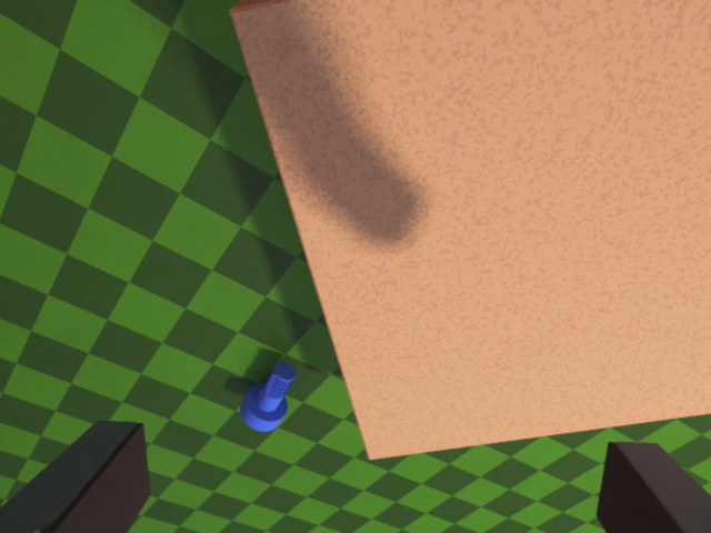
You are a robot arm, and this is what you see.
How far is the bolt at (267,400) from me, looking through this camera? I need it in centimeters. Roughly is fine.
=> Approx. 25 cm.
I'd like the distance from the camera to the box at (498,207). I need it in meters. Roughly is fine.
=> Approx. 0.15 m.
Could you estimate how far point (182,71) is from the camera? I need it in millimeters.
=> Approx. 170 mm.
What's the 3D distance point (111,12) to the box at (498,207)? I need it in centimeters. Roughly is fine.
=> Approx. 14 cm.
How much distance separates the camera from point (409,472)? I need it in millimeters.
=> Approx. 319 mm.
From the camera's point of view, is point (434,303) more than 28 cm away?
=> No.
